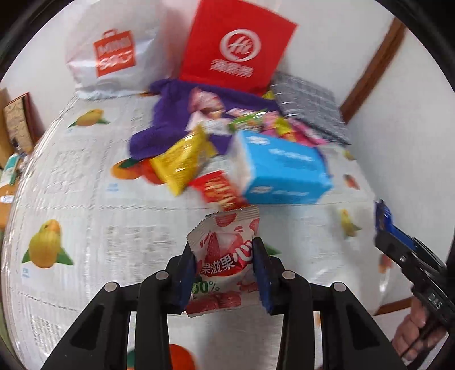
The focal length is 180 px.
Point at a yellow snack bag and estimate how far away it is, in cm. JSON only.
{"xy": [182, 159], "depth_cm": 20.5}
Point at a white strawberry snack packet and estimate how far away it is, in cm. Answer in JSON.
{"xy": [225, 256], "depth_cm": 10.8}
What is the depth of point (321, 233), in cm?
25.5
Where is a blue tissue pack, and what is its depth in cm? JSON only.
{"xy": [284, 170], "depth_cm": 21.4}
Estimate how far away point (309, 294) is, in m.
0.062
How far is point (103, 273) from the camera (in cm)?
13.5
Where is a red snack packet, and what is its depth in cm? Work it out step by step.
Pixel: (218, 190)
Opposite edges: (207, 203), (232, 184)
Apparent span = √((232 - 207)² + (203 - 184)²) = 31 px
True span ≈ 4.0 cm
Distance = focal length × true span / apparent span = 180 × 4.0 / 31 = 23.2 cm
